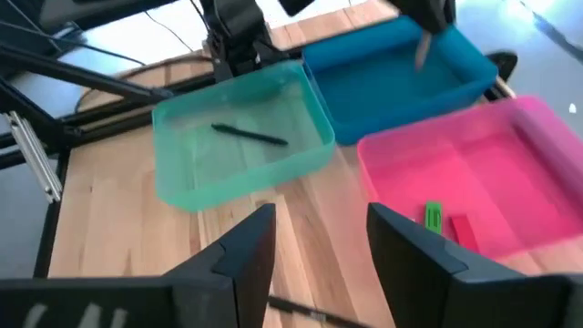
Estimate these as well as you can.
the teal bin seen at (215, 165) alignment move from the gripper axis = 146 mm to the left, 116 mm down
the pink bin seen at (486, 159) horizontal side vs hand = right
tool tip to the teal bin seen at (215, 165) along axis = 359 mm
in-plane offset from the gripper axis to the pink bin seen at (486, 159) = 264 mm to the right, 88 mm down
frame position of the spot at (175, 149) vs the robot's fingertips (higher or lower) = higher
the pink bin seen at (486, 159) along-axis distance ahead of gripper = 307 mm
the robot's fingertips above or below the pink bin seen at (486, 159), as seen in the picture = below
